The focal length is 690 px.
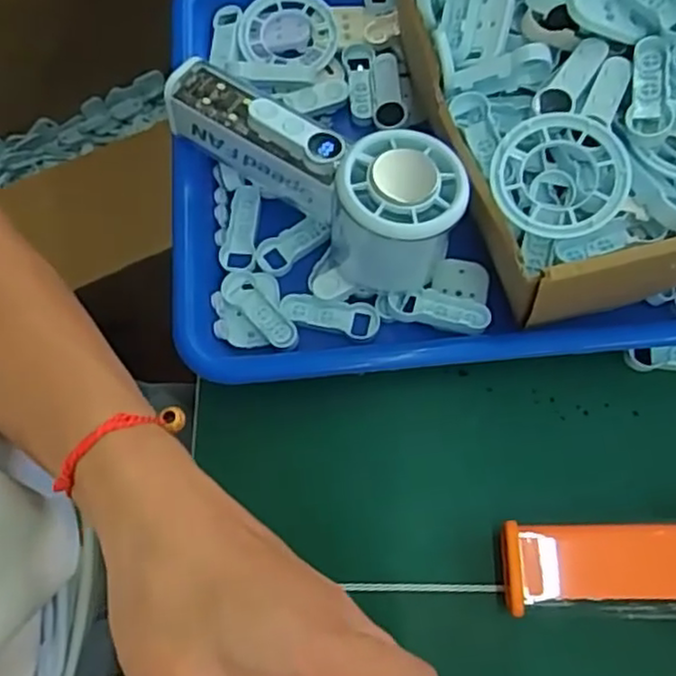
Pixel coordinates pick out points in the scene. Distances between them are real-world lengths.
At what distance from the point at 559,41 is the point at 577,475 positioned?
8.04 inches

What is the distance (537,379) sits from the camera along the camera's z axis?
34.6 cm

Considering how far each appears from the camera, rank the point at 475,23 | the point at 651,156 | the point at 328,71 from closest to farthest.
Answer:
the point at 651,156, the point at 475,23, the point at 328,71

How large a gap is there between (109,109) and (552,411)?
0.73 metres

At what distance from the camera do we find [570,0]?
0.31 m

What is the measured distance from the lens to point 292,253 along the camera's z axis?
36.7 cm

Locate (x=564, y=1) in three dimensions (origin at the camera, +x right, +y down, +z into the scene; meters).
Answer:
(0.102, -0.152, 0.313)

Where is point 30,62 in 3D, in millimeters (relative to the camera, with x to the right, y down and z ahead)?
(-333, -298, 750)

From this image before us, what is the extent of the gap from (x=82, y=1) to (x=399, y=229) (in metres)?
0.59

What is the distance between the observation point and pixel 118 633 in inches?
8.05

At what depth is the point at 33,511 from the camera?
27.7 cm

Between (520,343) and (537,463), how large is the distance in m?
0.06

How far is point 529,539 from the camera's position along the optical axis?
0.30m

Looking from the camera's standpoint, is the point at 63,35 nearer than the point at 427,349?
No

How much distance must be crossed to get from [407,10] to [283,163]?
0.10m

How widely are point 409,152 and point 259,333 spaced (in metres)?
0.12

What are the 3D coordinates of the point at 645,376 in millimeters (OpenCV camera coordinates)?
(153, 19, 344)

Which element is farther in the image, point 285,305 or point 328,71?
point 328,71

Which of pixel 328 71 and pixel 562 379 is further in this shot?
pixel 328 71

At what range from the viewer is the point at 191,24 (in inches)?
15.89

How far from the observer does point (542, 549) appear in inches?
11.61

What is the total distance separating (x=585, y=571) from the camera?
29.3 centimetres

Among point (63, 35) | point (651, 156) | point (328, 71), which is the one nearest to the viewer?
point (651, 156)
